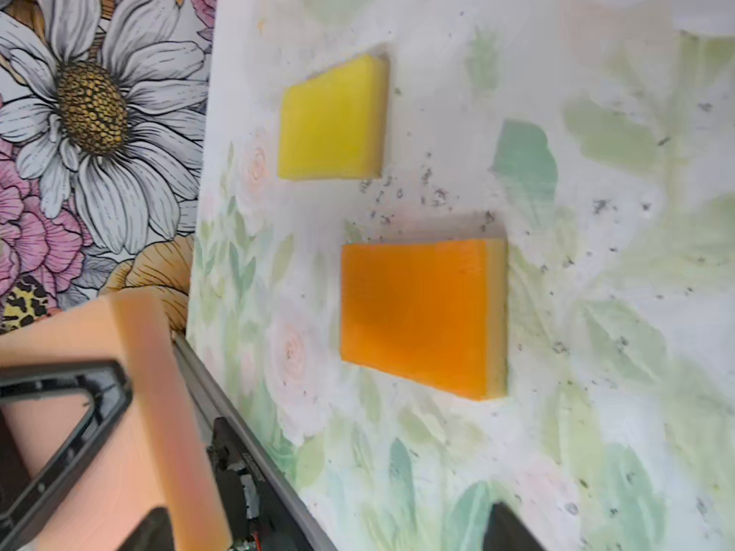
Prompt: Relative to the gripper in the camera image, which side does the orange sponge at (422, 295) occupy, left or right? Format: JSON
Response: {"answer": "right"}

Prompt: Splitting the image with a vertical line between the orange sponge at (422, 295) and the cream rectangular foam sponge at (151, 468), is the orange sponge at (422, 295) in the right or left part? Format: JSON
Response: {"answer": "right"}

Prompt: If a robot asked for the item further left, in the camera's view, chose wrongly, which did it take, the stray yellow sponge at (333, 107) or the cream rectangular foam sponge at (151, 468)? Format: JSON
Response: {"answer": "the stray yellow sponge"}

